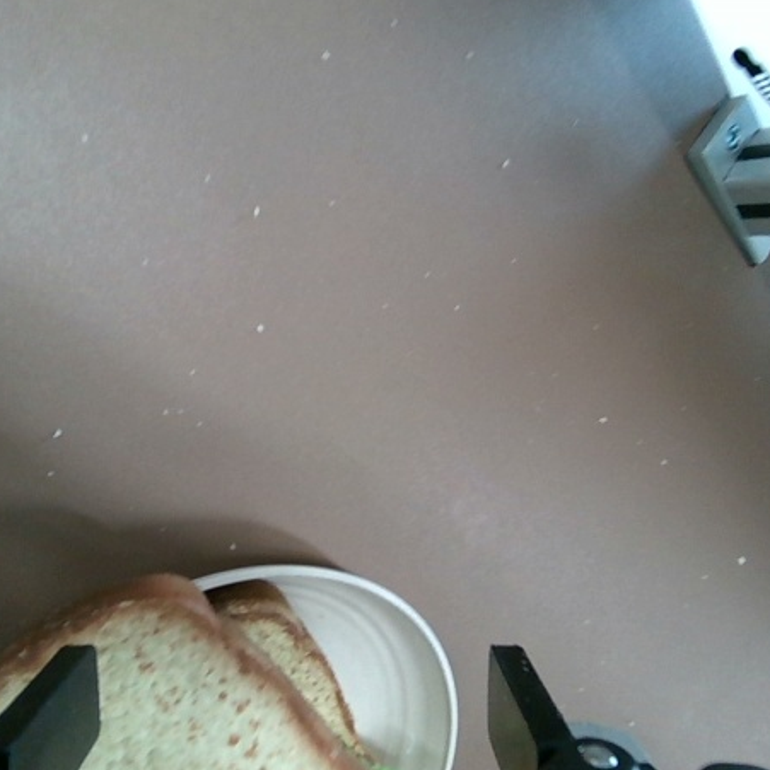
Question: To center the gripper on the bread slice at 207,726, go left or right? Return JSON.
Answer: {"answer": "left"}

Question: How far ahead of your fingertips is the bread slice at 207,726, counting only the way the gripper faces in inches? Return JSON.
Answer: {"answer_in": 1.0}

